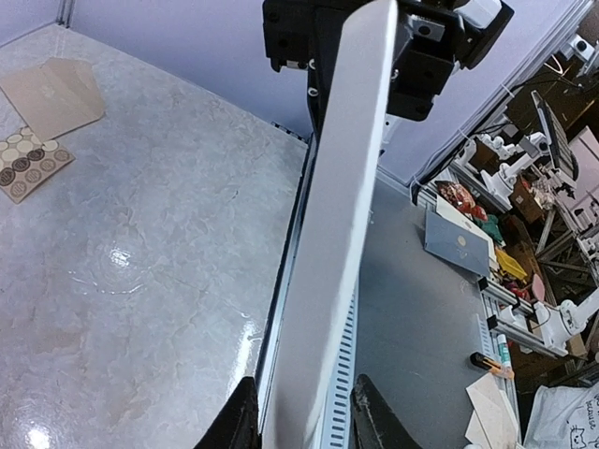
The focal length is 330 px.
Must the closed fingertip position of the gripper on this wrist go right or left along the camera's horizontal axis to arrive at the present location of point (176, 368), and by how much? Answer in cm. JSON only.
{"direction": "left", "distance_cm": 13.1}

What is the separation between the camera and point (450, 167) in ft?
3.694

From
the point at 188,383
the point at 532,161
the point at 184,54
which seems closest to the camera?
the point at 188,383

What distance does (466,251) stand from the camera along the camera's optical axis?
2.403 feet

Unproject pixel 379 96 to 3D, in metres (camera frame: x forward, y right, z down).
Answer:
(0.074, 0.019, -0.031)

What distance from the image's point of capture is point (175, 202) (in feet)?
1.432

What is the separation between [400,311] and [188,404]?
374mm

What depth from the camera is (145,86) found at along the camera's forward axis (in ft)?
1.821

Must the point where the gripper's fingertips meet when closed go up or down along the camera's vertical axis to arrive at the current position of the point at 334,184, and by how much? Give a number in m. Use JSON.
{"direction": "up", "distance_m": 0.061}

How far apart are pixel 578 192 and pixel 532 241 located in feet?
3.792

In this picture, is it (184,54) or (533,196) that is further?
(533,196)

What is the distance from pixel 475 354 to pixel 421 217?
0.355 m

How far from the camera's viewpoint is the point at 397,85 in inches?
6.48

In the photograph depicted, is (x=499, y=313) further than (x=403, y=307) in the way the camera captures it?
Yes

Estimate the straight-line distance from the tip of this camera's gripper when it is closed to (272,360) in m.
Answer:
0.300

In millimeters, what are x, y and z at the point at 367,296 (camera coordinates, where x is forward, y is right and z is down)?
(515, 107, 113)

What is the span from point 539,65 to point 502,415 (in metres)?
0.735

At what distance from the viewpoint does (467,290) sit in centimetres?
68.9

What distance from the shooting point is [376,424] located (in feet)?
0.216

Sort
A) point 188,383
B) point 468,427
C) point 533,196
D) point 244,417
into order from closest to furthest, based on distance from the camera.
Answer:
point 244,417 < point 188,383 < point 468,427 < point 533,196

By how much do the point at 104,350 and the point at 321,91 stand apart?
12.32 inches

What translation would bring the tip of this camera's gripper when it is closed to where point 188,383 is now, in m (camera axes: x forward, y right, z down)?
(0.210, -0.118, 0.114)

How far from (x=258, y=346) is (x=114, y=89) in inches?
19.92

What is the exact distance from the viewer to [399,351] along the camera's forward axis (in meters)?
0.476

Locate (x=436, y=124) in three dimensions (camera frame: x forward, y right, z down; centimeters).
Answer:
(71.0, 31.9, -23.6)

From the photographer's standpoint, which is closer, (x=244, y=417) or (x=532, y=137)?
(x=244, y=417)

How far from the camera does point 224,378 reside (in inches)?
12.90
